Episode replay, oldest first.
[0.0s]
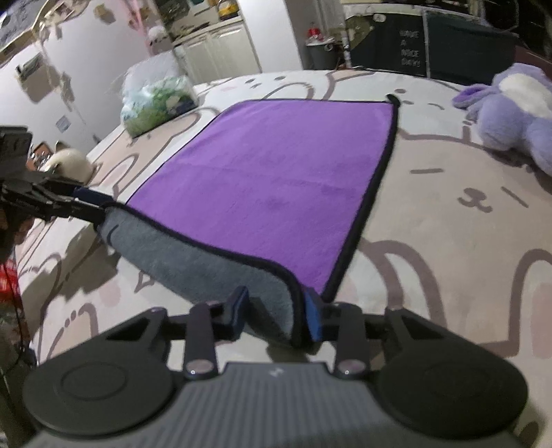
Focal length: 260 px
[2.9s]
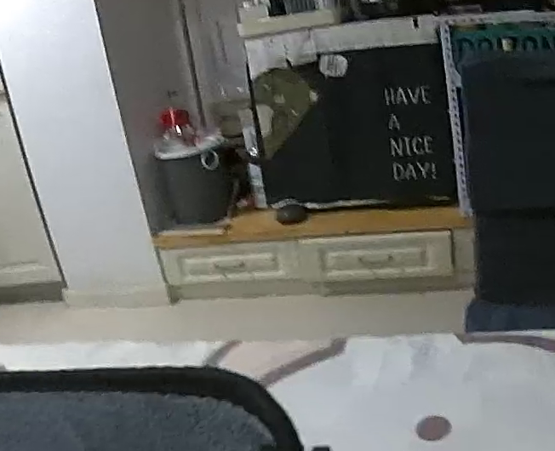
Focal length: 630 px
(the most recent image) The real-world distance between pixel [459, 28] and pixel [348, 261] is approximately 81.4 centimeters.
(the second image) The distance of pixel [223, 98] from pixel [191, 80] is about 14.6 centimeters.
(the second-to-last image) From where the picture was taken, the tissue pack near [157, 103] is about 46.0 centimeters away.
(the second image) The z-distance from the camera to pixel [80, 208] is 220.9 centimeters.
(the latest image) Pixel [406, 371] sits 38.2 centimeters from the camera.
